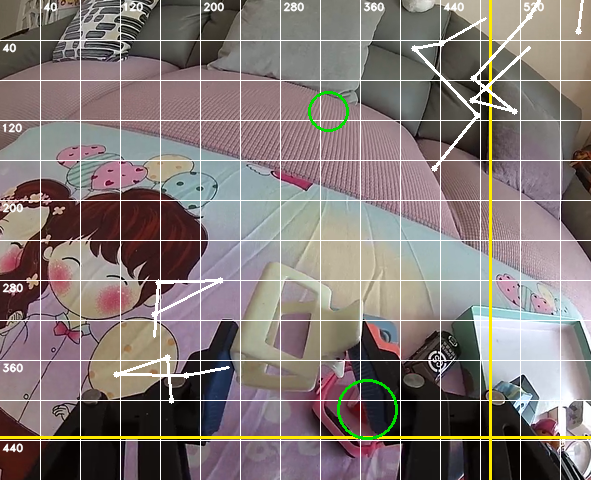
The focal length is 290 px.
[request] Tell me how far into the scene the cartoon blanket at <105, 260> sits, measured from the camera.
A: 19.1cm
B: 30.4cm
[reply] A
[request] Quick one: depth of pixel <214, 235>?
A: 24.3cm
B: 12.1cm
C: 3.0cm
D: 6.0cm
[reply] A
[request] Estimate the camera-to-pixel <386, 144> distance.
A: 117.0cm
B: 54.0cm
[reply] B
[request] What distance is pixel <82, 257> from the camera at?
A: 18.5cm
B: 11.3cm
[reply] A
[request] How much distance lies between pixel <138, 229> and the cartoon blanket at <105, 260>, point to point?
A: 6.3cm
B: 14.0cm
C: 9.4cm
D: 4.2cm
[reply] D
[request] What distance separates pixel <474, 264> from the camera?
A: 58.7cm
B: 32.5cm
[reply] B
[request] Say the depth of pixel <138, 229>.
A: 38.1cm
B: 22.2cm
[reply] B
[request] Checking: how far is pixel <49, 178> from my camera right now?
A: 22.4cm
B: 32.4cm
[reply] A
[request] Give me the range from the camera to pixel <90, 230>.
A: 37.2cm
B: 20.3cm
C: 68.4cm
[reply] B
